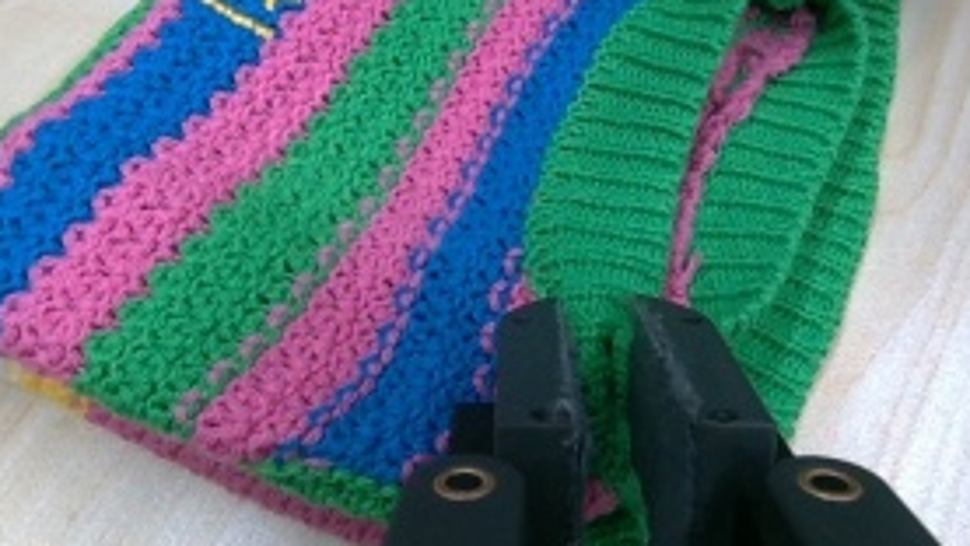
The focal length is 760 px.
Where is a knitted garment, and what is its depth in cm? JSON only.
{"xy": [453, 106], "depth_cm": 12.0}
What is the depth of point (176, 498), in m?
0.12
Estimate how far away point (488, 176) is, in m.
0.11
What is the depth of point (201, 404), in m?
0.09
